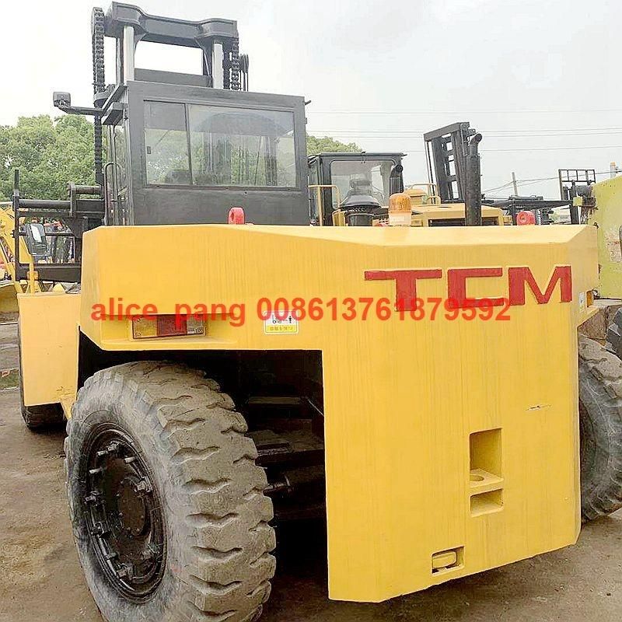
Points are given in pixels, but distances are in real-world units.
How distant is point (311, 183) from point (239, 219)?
3.99m

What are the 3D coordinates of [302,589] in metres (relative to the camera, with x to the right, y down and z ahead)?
(-0.04, 1.29, 3.31)

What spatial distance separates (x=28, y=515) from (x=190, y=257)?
2785 millimetres

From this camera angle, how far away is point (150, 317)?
105 inches

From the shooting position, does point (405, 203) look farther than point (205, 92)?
No

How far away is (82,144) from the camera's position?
2953 cm

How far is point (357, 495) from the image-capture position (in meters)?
2.42

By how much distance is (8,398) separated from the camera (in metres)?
8.47

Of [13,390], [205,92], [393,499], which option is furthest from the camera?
[13,390]

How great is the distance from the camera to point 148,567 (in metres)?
2.77

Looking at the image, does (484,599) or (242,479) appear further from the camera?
(484,599)

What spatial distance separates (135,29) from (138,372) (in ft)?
10.0

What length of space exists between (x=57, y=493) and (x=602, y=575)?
136 inches

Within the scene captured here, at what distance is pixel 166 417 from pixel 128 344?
334 mm

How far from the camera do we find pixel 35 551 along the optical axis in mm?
3912

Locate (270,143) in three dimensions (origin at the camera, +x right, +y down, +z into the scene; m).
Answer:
(-0.25, -1.04, 4.43)

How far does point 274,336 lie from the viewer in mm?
2502

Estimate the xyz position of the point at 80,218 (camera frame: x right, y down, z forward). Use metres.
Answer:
(-1.67, -0.67, 5.16)

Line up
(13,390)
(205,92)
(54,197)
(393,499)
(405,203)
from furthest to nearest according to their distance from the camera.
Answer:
(54,197), (13,390), (205,92), (405,203), (393,499)

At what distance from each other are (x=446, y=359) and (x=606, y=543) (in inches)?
76.1

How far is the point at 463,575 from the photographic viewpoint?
2533mm

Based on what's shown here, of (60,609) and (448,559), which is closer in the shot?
(448,559)

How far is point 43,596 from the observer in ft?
11.1
